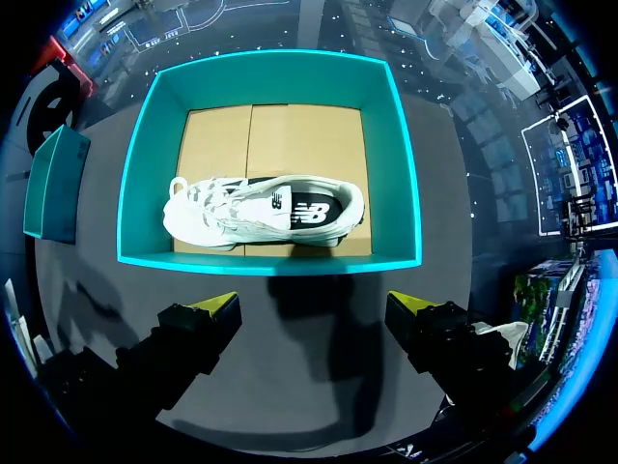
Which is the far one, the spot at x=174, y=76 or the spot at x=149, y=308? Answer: the spot at x=149, y=308
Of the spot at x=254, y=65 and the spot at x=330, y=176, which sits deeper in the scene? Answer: the spot at x=330, y=176
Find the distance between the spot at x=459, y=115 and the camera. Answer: 1.063 m
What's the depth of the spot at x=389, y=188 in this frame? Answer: 0.270 m
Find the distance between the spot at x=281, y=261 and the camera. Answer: 0.244 m
